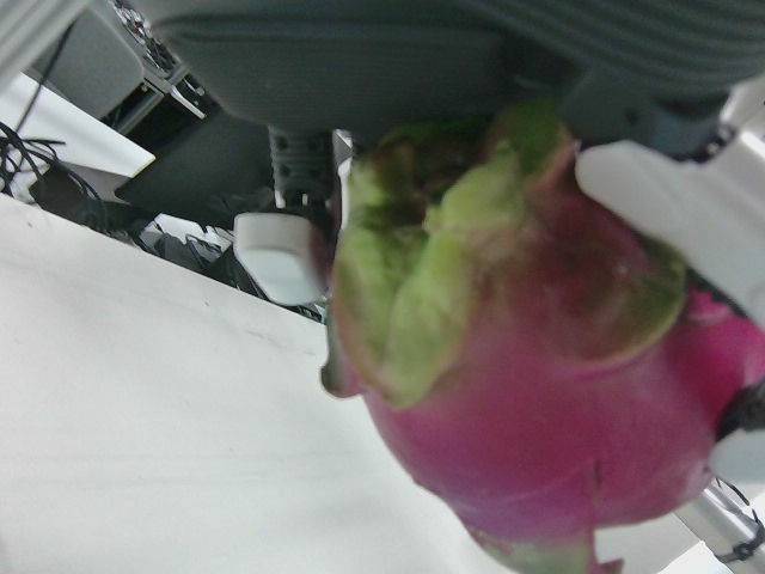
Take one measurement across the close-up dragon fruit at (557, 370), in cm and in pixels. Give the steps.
Actual size ≈ 9.3 cm
Endpoints: (358, 160), (683, 502)
Size in the image = √((683 − 358)² + (502 − 160)²) = 472 px
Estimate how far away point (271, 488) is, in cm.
65.4
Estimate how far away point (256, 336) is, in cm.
95.3
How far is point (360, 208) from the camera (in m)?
0.10
